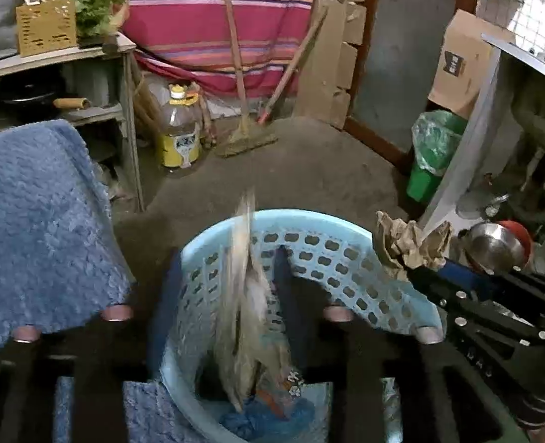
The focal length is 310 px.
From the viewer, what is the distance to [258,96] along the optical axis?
4.750 ft

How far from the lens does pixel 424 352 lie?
70mm

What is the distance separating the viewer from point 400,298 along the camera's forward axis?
0.991ft

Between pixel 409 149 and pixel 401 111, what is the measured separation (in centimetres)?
18.7

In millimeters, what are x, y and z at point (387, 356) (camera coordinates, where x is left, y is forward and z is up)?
(-31, 72, -35)

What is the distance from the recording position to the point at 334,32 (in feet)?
4.569

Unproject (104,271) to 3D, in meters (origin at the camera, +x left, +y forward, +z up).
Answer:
(0.140, 0.233, -0.046)

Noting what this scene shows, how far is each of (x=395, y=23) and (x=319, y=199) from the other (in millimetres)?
919

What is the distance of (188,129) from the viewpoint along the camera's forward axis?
1045 millimetres

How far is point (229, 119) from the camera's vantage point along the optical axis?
141.0 centimetres

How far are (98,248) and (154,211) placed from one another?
2.567 ft

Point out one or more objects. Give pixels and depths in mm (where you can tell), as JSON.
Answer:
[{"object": "basket", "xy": [332, 257], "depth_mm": 349}, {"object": "blurred flat wrapper", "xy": [244, 312]}]

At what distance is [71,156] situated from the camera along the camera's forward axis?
367mm

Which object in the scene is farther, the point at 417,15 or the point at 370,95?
the point at 370,95

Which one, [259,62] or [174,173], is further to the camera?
[259,62]

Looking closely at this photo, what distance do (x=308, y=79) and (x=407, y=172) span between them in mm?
723

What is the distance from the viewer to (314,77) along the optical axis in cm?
155.2

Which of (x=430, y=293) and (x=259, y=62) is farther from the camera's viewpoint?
(x=259, y=62)
